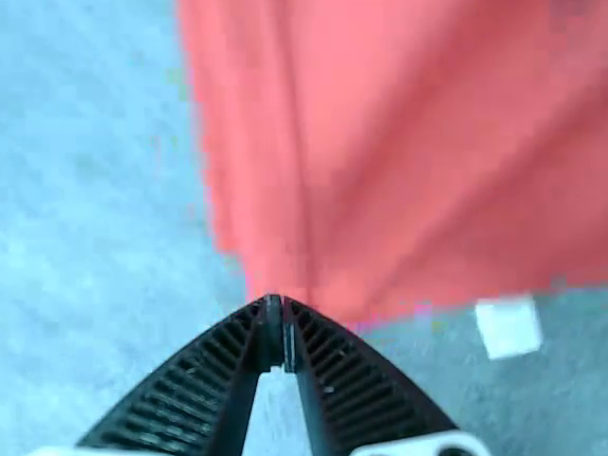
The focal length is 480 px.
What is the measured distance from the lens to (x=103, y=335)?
165 mm

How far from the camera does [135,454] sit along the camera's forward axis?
0.242 ft

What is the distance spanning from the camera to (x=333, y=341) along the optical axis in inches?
4.22

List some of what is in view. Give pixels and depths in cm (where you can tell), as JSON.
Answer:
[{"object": "red shirt", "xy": [418, 141]}, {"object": "white label", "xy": [508, 328], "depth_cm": 16.4}]

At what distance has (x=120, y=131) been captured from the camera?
0.483 ft

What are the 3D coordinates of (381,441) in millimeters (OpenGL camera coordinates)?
(13, -36, -80)

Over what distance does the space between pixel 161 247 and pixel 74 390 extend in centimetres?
6.4

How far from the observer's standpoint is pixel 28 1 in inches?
5.42

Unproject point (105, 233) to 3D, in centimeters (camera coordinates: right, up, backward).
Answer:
(-6.4, -0.2, -15.5)

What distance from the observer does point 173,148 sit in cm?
14.8

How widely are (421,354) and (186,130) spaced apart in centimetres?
10.8

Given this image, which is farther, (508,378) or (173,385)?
(508,378)

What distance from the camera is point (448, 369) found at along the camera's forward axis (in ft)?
0.551

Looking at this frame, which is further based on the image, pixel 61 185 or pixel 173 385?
pixel 61 185

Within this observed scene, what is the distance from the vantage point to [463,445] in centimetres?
7.6

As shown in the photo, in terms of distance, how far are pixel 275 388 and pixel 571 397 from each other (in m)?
0.104

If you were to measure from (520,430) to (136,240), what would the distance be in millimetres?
149
